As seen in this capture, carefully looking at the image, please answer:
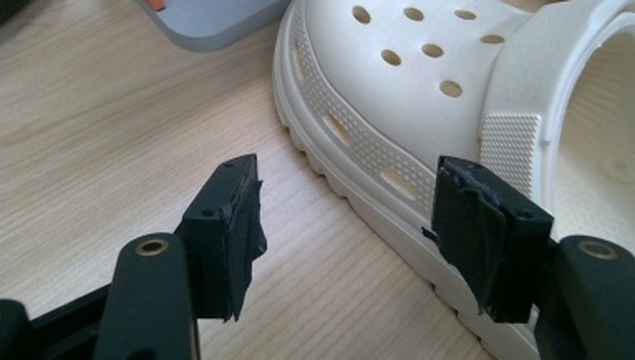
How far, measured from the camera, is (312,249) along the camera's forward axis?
0.174m

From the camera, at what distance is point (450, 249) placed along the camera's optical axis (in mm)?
96

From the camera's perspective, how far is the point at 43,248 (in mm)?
156

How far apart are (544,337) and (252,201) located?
0.231 ft

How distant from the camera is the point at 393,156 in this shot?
0.477 ft

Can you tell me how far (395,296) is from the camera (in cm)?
17.1

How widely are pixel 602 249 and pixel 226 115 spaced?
0.169 meters

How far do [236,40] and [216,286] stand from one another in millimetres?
174

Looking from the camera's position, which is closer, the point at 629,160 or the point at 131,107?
the point at 629,160

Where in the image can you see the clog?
(408,78)

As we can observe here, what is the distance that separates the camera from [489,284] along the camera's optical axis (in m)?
0.078

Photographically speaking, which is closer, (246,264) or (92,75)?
(246,264)

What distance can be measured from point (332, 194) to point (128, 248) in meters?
0.126

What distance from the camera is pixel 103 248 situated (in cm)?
16.0

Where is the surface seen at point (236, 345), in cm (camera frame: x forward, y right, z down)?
(15.4, -3.5, 7.1)

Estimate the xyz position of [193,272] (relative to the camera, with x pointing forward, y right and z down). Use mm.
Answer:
(74, -26, 19)

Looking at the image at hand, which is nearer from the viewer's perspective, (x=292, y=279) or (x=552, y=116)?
(x=552, y=116)

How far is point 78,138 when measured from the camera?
0.176 m
